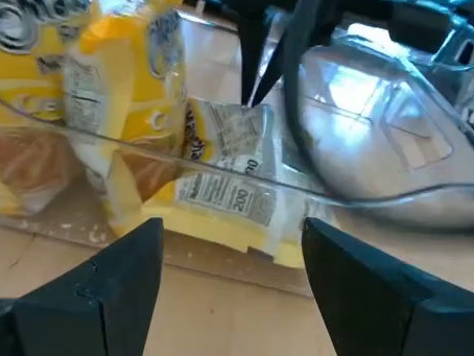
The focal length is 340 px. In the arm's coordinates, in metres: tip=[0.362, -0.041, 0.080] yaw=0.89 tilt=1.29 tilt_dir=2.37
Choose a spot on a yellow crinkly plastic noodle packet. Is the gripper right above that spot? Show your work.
Yellow crinkly plastic noodle packet: at (124, 65)
Spot straight below the gripper: (173, 348)
Offset right in the picture ≈ -0.049 m
Offset up in the picture ≈ 0.063 m
Picture right, in the arm's axes = (cos(yaw), sin(yaw)) = (cos(0.89), sin(0.89)) = (0.629, 0.777)
Picture up, in the arm's axes = (-sin(yaw), cos(yaw)) = (-0.777, 0.629)
Move = offset right × picture right + offset up × picture up = -0.049 × (0.629, 0.777) + 0.063 × (-0.777, 0.629) = (-0.080, 0.002) m
Target = tip + move = (0.362, -0.041) + (-0.080, 0.002) = (0.282, -0.039) m
Distance to move = √((-0.080)² + 0.002²) = 0.080 m
Lined up (within 0.02 m)? 0.080 ≥ 0.02, so no
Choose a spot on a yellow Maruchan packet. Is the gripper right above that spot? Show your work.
Yellow Maruchan packet: at (3, 25)
Spot straight below the gripper: (173, 348)
Offset right in the picture ≈ -0.103 m
Offset up in the picture ≈ 0.076 m
Picture right, in the arm's axes = (cos(yaw), sin(yaw)) = (cos(0.89), sin(0.89)) = (0.629, 0.777)
Picture up, in the arm's axes = (-sin(yaw), cos(yaw)) = (-0.777, 0.629)
Move = offset right × picture right + offset up × picture up = -0.103 × (0.629, 0.777) + 0.076 × (-0.777, 0.629) = (-0.124, -0.032) m
Target = tip + move = (0.362, -0.041) + (-0.124, -0.032) = (0.238, -0.073) m
Distance to move = √((-0.124)² + (-0.032)²) = 0.128 m
Lined up (within 0.02 m)? 0.128 ≥ 0.02, so no
